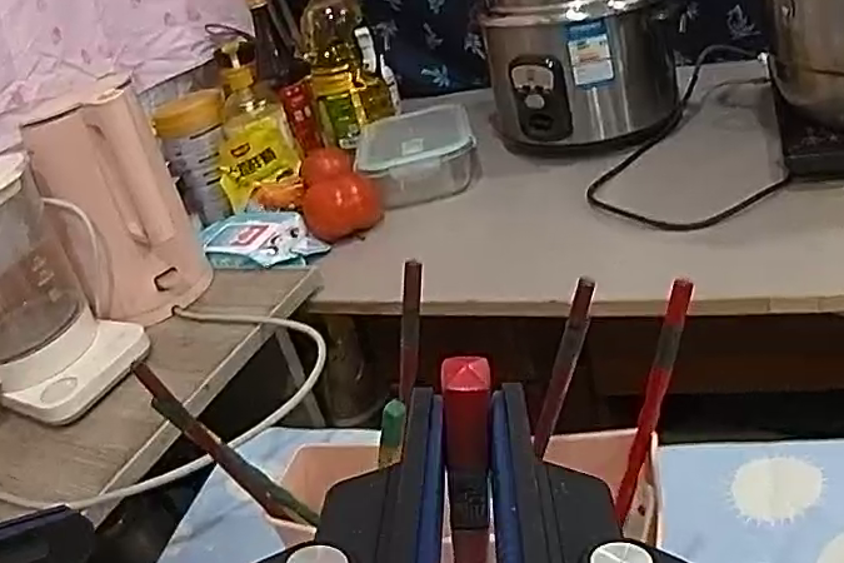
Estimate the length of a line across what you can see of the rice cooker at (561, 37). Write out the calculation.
Physical span: about 23.0 cm
Opposite edges: (484, 42), (670, 30)
Span in pixels = sqrt((670 - 484)^2 + (42 - 30)^2) = 186 px
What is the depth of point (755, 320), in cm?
72.2
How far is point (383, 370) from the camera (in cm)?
98.4
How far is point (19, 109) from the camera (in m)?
0.852
